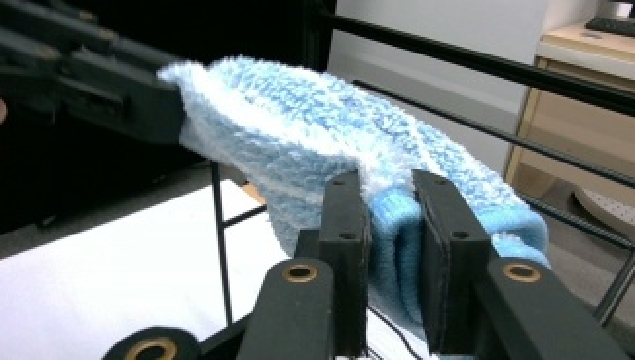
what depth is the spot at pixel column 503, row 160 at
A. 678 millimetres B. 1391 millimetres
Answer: B. 1391 millimetres
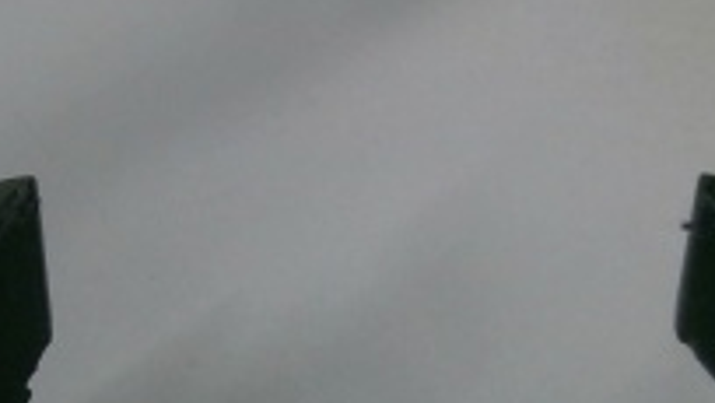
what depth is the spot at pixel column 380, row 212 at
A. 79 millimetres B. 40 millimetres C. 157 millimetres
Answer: C. 157 millimetres
